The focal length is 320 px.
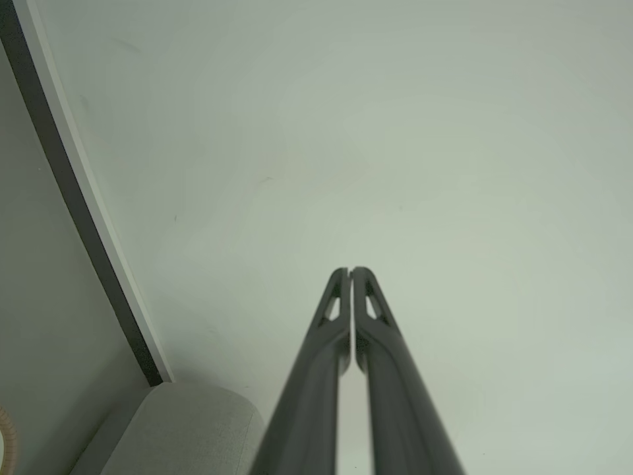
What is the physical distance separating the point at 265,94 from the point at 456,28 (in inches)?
11.36

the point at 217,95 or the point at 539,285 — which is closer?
the point at 217,95

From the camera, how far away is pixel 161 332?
75.8cm

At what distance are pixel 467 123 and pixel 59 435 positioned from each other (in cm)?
89.0

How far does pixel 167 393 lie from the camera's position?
680 mm

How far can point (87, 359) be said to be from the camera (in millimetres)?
655

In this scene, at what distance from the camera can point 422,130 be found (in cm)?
50.5

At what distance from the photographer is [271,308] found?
2.286 ft

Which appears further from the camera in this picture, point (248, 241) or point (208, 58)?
point (248, 241)

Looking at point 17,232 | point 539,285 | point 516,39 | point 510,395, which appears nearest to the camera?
point 516,39

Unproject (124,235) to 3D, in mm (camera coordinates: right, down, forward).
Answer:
(-367, -3, 641)

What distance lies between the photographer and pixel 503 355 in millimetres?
706

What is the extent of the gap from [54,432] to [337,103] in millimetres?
749

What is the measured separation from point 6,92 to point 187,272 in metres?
0.393

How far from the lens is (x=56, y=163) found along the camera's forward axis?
57.5cm

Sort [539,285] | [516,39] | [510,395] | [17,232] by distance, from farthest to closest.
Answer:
[510,395] > [539,285] > [17,232] > [516,39]

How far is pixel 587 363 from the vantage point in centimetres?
69.4

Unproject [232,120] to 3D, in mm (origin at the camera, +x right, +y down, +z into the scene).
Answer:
(-131, -183, 523)

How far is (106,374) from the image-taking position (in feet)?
2.310

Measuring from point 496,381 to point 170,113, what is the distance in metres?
0.902

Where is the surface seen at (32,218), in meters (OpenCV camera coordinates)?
(-0.466, -0.032, 0.549)

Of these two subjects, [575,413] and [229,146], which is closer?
[229,146]
